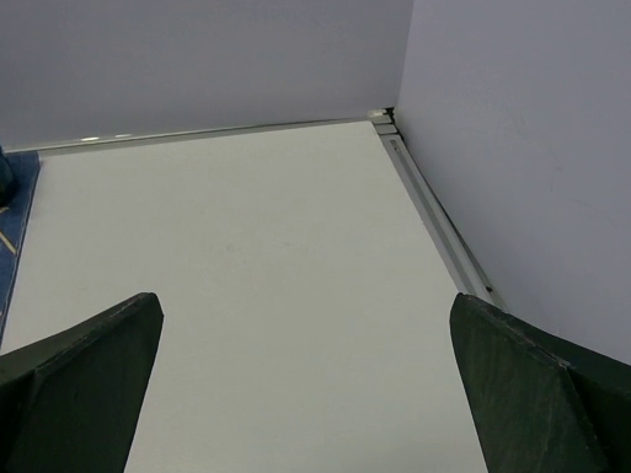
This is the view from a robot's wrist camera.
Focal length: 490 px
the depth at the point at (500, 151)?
It's 537mm away.
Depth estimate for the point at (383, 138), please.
Around 762mm.
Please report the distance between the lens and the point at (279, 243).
Close to 583mm.
